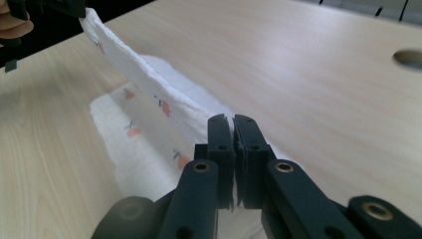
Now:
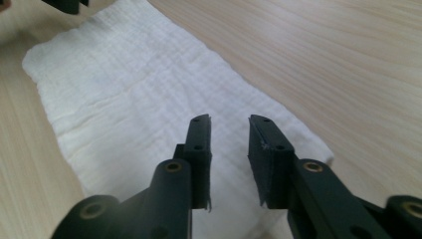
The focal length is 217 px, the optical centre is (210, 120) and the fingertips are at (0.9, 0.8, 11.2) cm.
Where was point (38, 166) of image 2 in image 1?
[83, 191]
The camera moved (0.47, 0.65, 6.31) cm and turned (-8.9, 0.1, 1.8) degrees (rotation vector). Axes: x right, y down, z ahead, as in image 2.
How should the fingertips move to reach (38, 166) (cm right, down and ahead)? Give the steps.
In image 1: (83, 191)
Lens distortion: small
With the camera's turn undone = (83, 191) rotated by (8.9, -0.1, -1.8) degrees = (89, 159)
Disparity in x = 89 - 38 = 51 px
Pixels from centre = 89 - 210 = -121 px
Depth = (focal length * move right - pixels from centre * move ahead) / disparity = (217 * 0.47 - (-121) * 6.31) / 51 = (101.99 - (-763.51)) / 51 = 865.5 / 51 = 17.0 cm
Right of the camera: about -13.6 cm
Down from the camera: about 3.7 cm
Offset = (right, down, depth) - fingertips = (-13.6, 3.7, 17.0) - (0.9, 0.8, 11.2) = (-14.5, 2.9, 5.8) cm
Between the fingers? no
